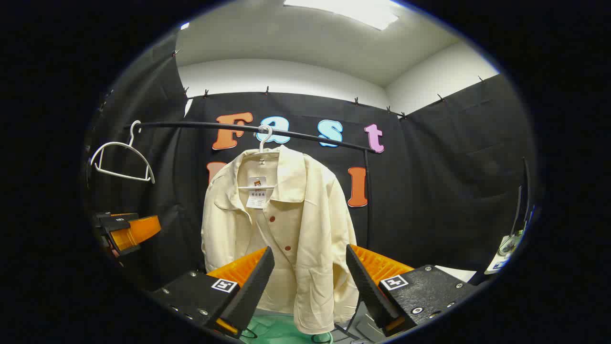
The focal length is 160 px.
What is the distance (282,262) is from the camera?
1.141ft

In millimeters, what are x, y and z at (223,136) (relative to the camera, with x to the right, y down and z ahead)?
(-578, -306, 922)

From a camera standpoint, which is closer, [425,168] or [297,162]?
[297,162]

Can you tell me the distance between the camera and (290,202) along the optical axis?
0.332 m

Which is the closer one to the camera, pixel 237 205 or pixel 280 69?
pixel 237 205

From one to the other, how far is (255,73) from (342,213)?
2.104 metres

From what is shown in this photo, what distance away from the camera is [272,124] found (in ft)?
3.321

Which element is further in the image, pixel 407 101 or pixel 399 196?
pixel 407 101

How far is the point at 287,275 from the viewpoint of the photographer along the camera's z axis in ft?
1.105

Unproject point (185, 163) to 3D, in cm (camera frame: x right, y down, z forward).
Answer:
(-83.5, -9.7, 80.7)

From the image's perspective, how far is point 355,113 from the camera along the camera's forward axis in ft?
3.753

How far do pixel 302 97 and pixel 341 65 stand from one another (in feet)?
4.493

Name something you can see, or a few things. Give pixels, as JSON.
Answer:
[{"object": "white hanger", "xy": [264, 138]}]

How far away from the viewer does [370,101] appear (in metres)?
1.776

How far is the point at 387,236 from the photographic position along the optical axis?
1017 millimetres

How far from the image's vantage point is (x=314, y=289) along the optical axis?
25.1 centimetres

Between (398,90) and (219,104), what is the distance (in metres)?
2.379

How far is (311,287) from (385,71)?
2.744 metres
